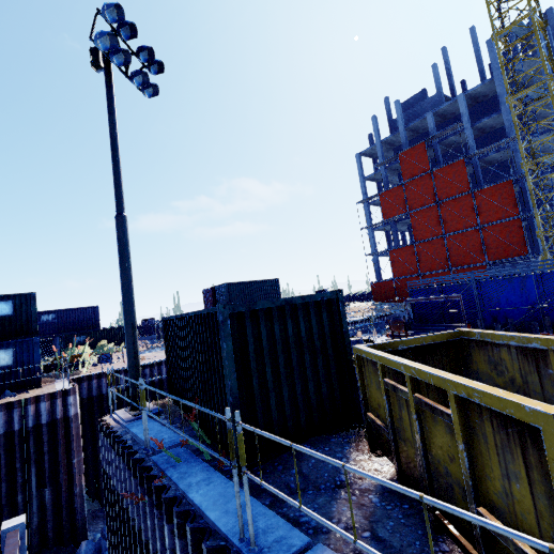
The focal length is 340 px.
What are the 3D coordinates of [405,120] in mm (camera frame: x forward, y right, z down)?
(49095, 19013, -23129)

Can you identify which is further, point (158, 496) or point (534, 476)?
point (158, 496)

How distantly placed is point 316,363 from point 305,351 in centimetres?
32

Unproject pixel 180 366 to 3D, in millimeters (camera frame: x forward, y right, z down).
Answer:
(8818, -2439, 2242)

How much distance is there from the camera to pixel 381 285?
156 feet

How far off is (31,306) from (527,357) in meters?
23.5

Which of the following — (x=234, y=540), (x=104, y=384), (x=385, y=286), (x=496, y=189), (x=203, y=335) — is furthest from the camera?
(x=385, y=286)

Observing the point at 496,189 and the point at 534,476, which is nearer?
the point at 534,476

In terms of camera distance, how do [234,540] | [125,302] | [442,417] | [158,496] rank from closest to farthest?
1. [442,417]
2. [234,540]
3. [158,496]
4. [125,302]

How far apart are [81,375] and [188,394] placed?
52.0ft

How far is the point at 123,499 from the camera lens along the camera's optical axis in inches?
307

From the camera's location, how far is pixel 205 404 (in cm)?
677

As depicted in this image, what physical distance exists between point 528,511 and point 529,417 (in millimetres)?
745

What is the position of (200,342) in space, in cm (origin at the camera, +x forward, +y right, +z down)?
(684, -150, 128)

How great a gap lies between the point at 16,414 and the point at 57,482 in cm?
360

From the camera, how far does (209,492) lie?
16.4 feet

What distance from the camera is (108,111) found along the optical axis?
34.2 ft

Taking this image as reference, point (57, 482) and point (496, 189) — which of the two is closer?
point (57, 482)

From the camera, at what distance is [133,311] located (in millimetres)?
9967

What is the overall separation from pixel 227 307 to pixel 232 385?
1.20m

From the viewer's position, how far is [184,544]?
4.62 metres

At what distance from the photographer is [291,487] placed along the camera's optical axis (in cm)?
484

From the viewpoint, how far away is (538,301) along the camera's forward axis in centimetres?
1158
